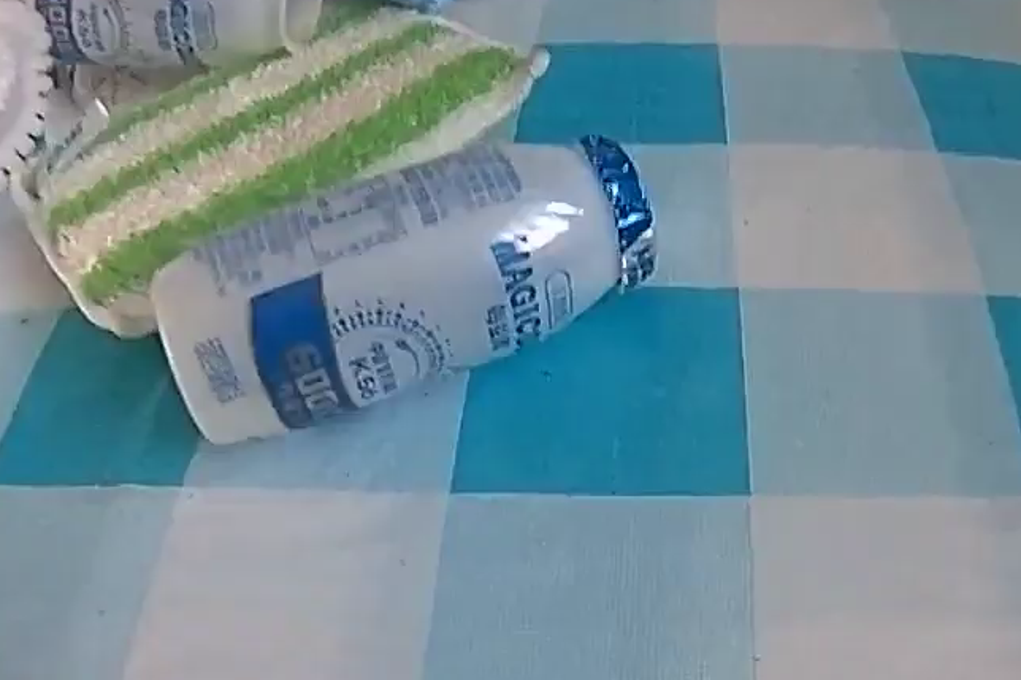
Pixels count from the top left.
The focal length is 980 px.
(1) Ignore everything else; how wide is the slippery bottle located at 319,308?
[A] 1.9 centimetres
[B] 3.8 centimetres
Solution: [B]
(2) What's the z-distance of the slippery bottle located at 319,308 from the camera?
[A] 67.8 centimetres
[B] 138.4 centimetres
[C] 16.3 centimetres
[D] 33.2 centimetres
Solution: [C]
